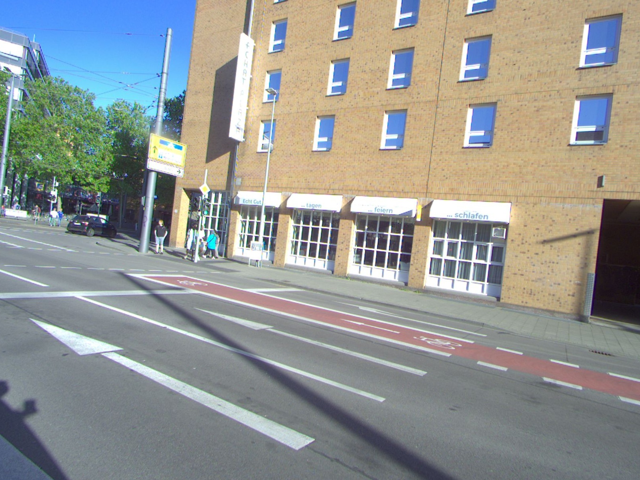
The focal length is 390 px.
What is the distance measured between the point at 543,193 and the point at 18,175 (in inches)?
3327

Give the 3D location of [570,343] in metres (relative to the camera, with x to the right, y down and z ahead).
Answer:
(6.55, 2.61, 10.06)

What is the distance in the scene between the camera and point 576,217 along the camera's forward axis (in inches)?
556

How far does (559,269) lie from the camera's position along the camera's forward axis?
1431 centimetres

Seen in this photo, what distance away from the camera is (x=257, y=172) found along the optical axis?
895 inches

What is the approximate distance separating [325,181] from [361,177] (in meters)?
2.09

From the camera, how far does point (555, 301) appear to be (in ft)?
46.9

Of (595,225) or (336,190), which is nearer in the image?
(595,225)

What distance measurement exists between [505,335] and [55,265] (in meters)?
13.2

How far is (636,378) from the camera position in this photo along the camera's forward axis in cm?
706

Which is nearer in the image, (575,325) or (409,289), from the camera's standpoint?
(575,325)

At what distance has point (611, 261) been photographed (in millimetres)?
26753

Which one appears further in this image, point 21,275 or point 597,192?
point 597,192

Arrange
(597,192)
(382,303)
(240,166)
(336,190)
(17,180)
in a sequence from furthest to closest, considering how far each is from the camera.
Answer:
1. (17,180)
2. (240,166)
3. (336,190)
4. (597,192)
5. (382,303)

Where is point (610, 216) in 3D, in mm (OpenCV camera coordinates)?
(13351, -1057, 17790)

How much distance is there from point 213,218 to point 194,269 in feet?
27.1

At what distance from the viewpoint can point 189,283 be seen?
12.1 m

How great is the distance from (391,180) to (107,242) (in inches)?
787

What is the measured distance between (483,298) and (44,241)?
22.2 metres

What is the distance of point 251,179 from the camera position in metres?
23.0

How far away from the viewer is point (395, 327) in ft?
29.9

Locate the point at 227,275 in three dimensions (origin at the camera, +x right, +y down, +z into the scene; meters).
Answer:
(-3.85, 1.41, 16.52)

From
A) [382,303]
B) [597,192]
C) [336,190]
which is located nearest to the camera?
[382,303]
